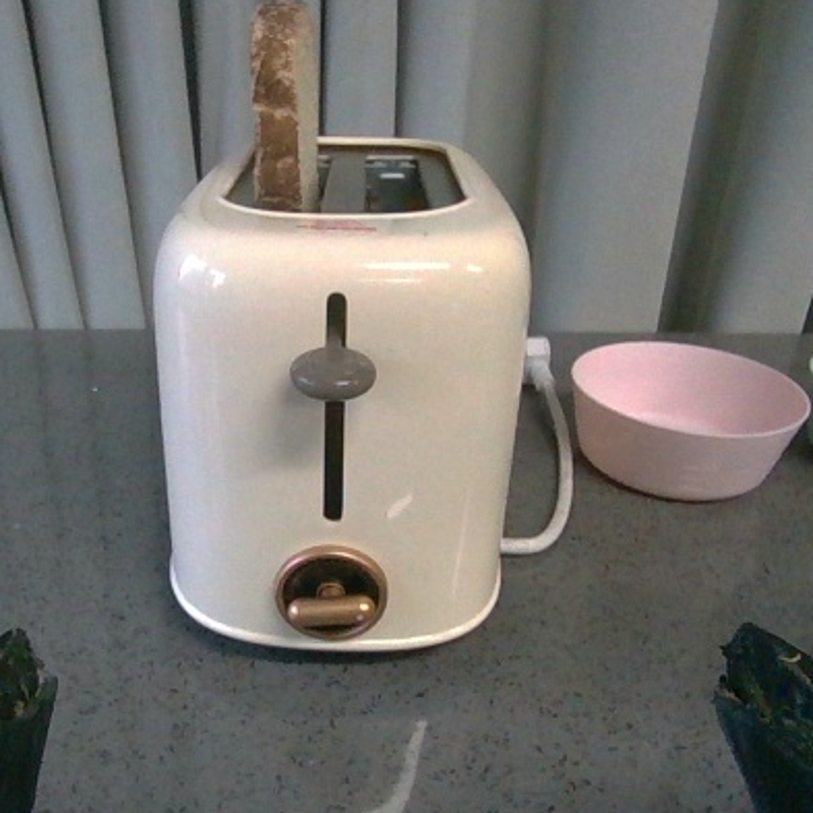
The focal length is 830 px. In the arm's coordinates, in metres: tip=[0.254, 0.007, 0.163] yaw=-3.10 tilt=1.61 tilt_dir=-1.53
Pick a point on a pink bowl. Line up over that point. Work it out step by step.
Pink bowl: pixel (663, 427)
Where the gripper would land: below the picture
Gap right in the picture ≈ 0.171 m
Gap up in the picture ≈ 0.272 m
Picture right, in the arm's axes = (cos(yaw), sin(yaw)) = (cos(-3.10), sin(-3.10)) = (-0.999, -0.042)
Picture up, in the arm's axes = (-sin(yaw), cos(yaw)) = (0.042, -0.999)
Move = gap right × picture right + gap up × picture up = 0.171 × (-0.999, -0.042) + 0.272 × (0.042, -0.999) = (-0.159, -0.279) m
Target = tip + move = (0.254, 0.007) + (-0.159, -0.279) = (0.095, -0.272) m
Distance to move = √((-0.159)² + (-0.279)²) = 0.321 m
Lined up before moving (within 0.02 m)? 0.321 ≥ 0.02, so no
